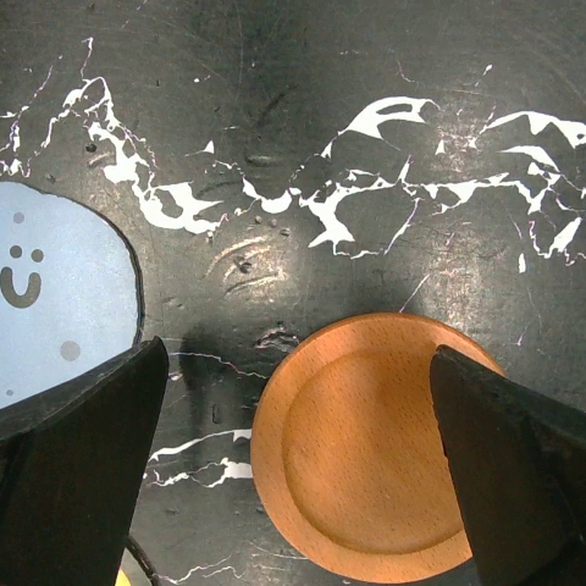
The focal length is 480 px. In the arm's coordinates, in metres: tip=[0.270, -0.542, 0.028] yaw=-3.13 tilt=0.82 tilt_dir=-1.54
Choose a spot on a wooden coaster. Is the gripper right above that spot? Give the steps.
Wooden coaster: pixel (352, 476)
Spot straight below the gripper: (295, 356)
Offset right in the picture ≈ 0.019 m
Offset up in the picture ≈ -0.040 m
Picture right, in the arm's axes = (cos(yaw), sin(yaw)) = (cos(-3.13), sin(-3.13)) = (-1.000, -0.012)
Picture up, in the arm's axes = (-sin(yaw), cos(yaw)) = (0.012, -1.000)
Move = offset right × picture right + offset up × picture up = 0.019 × (-1.000, -0.012) + (-0.040) × (0.012, -1.000) = (-0.019, 0.040) m
Target = tip + move = (0.270, -0.542) + (-0.019, 0.040) = (0.251, -0.502) m
Distance to move = √((-0.019)² + 0.040²) = 0.044 m
Lined up (within 0.02 m)? 0.044 ≥ 0.02, so no
